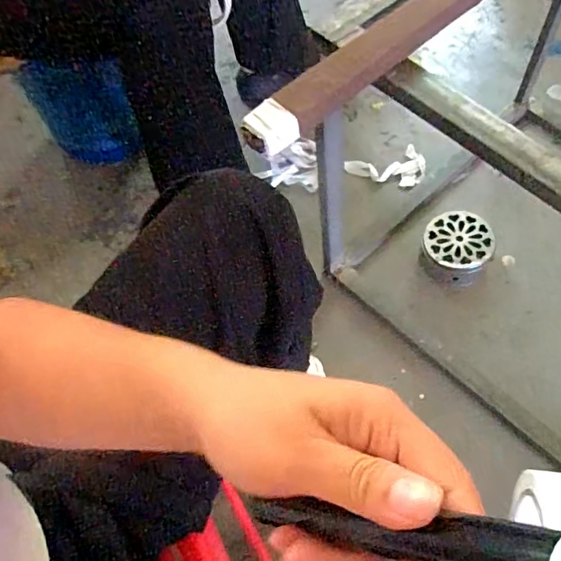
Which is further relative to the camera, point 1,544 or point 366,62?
point 366,62

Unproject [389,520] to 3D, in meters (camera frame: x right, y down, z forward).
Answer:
(0.037, 0.080, 0.149)

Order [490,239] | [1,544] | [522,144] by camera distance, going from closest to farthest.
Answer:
[1,544] → [522,144] → [490,239]

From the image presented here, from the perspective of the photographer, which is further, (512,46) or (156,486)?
(512,46)

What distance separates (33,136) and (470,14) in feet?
3.479

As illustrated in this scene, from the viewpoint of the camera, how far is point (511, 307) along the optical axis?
86.9 centimetres

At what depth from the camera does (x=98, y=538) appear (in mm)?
501

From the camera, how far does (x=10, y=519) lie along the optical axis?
358mm

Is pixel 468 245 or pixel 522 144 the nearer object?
pixel 522 144

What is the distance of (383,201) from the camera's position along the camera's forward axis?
3.347 feet

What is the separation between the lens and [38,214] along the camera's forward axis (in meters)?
1.142

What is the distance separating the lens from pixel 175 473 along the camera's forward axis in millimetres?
536

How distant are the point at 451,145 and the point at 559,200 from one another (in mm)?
674

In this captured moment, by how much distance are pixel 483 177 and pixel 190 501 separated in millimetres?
866

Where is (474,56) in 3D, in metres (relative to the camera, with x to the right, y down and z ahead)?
(0.489, -0.540, 1.206)

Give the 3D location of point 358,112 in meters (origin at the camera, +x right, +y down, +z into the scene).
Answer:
(0.193, -0.372, 1.151)

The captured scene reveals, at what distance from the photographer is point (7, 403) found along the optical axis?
30.0 cm

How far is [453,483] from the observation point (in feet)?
0.519

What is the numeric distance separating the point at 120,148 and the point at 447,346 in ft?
2.510

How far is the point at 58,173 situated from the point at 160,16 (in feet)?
1.464

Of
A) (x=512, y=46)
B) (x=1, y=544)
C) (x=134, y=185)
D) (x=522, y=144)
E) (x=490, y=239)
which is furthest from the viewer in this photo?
(x=512, y=46)

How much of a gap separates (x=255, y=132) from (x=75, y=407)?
11.30 inches

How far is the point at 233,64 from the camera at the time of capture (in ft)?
4.144
